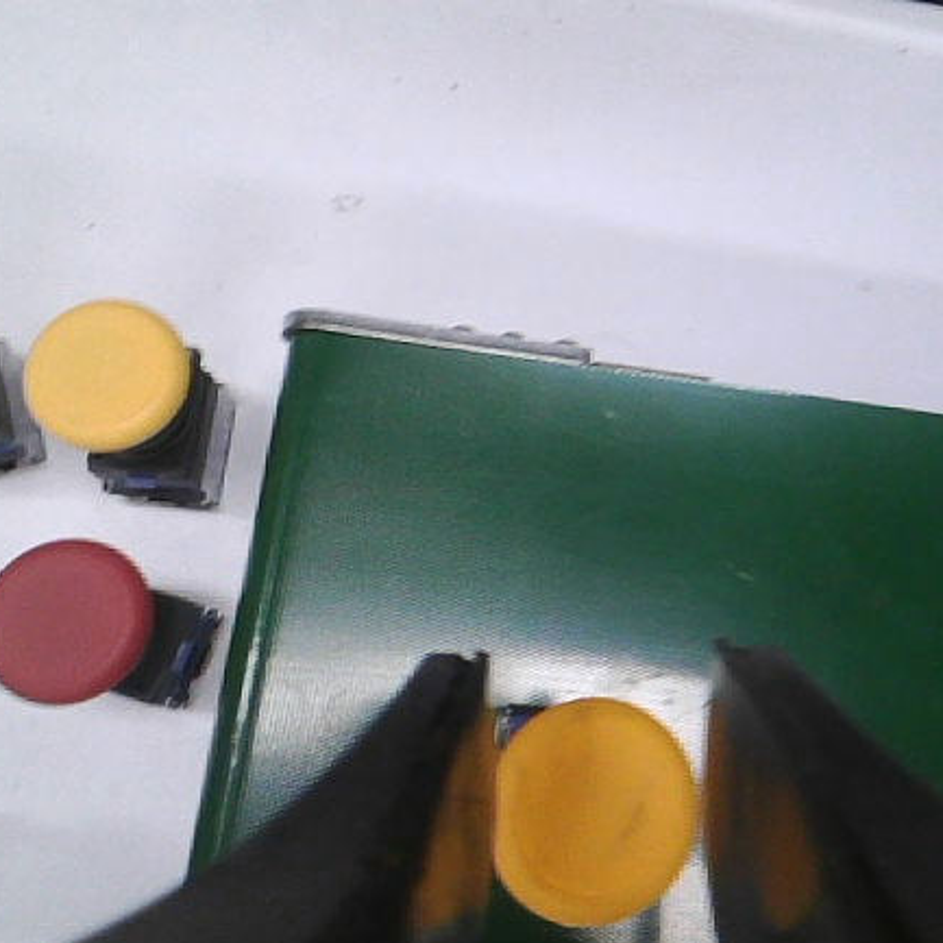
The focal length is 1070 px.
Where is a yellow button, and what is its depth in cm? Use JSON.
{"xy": [593, 778], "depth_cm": 16.5}
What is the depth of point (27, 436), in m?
0.31
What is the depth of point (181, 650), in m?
0.28
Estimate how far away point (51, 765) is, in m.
0.30
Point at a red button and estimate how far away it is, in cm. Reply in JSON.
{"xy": [66, 610], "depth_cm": 24.6}
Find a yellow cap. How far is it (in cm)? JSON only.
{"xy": [109, 364], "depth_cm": 25.9}
